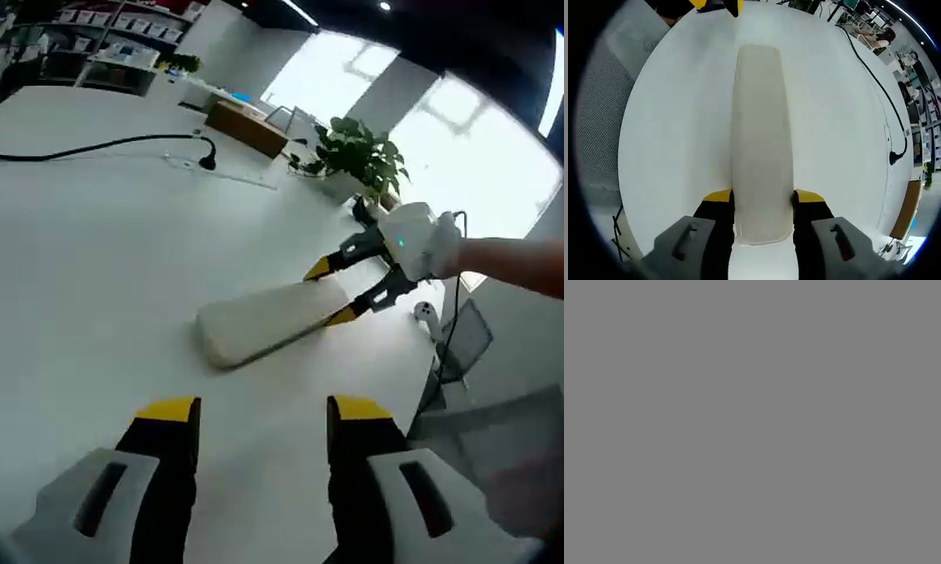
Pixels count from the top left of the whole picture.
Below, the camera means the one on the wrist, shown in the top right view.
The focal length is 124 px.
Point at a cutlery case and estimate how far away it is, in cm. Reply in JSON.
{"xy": [762, 134], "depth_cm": 11.3}
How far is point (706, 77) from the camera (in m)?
0.145
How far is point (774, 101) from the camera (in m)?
0.127
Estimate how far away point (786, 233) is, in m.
0.090
